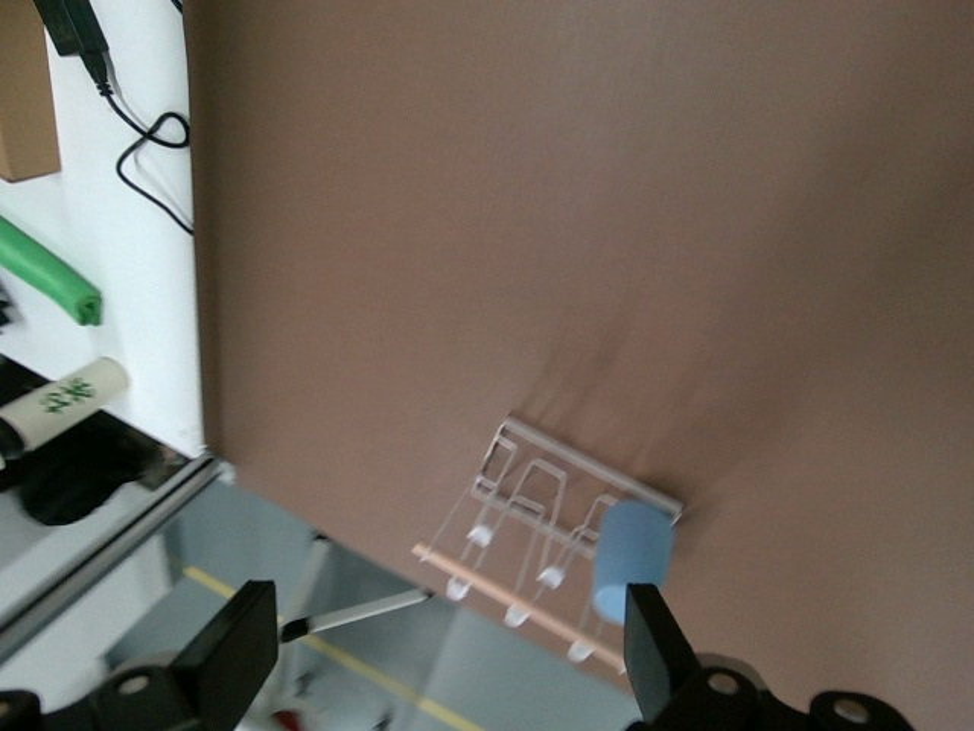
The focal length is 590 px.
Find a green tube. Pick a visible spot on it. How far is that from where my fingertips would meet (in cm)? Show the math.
Where the fingertips would meet: at (454, 595), depth ≈ 16.4 cm
Green tube: at (54, 280), depth ≈ 84.6 cm
Forward = object depth - fingertip depth = 84.6 - 16.4 = 68.2 cm
Right of the fingertips ≈ -62.4 cm
Down from the fingertips ≈ -19.4 cm
Distance = sqrt(forward^2 + right^2 + down^2) = sqrt(68.2^2 + (-62.4)^2 + (-19.4)^2) = 94.5 cm
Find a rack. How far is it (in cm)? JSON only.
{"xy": [536, 501], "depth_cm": 74.8}
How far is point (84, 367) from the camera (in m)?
0.921
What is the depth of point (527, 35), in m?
0.485
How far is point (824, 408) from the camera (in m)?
0.547
